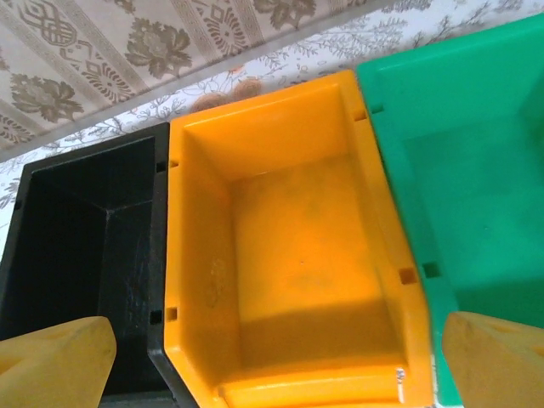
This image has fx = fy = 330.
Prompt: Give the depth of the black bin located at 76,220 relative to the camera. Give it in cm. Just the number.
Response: 26.4

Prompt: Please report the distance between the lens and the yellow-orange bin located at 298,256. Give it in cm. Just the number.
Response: 23.9

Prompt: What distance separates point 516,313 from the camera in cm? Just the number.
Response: 19.1

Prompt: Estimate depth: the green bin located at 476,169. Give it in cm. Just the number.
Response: 22.8

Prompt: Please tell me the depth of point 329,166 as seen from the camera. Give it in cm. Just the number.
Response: 25.9

